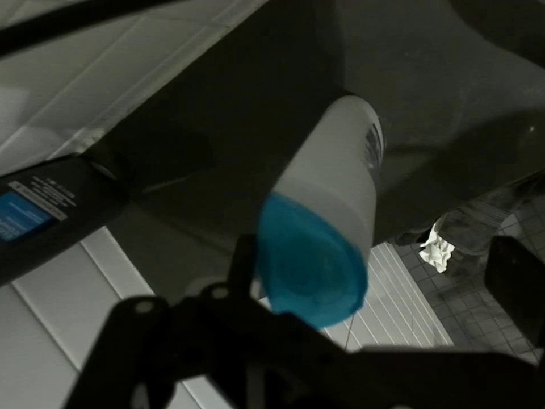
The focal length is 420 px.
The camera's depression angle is 63 deg.
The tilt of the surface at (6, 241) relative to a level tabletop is 87 deg.
